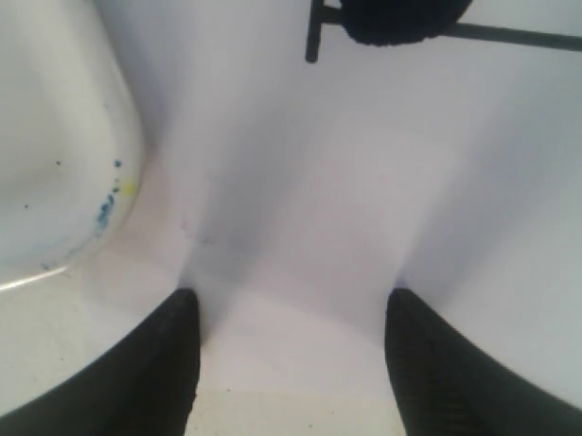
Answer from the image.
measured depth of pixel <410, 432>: 10.3 centimetres.
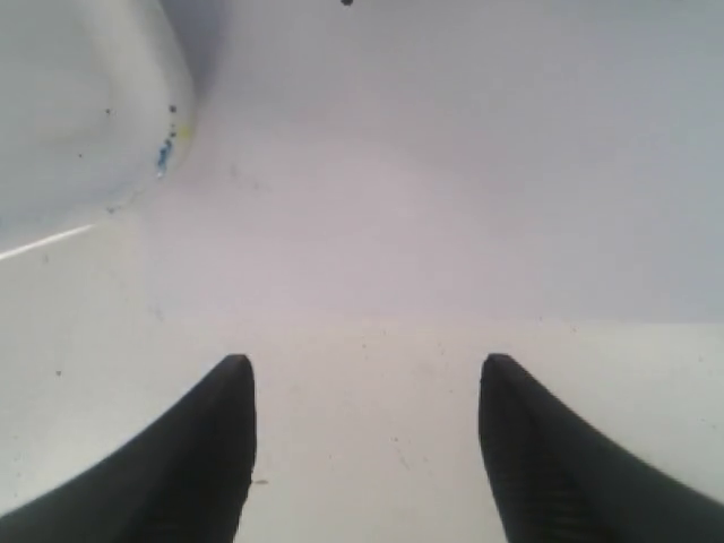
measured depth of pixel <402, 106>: 14.2 centimetres.
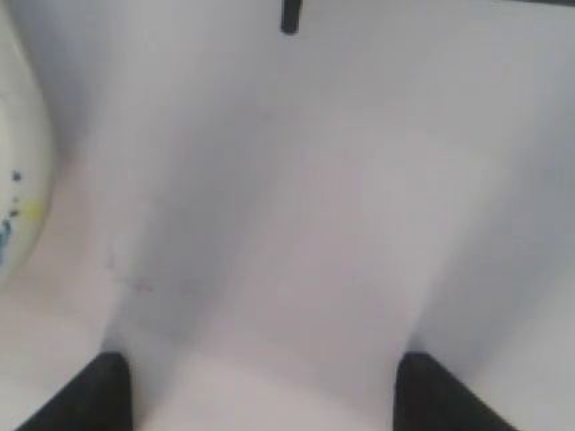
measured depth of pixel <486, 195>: 11.3 centimetres.
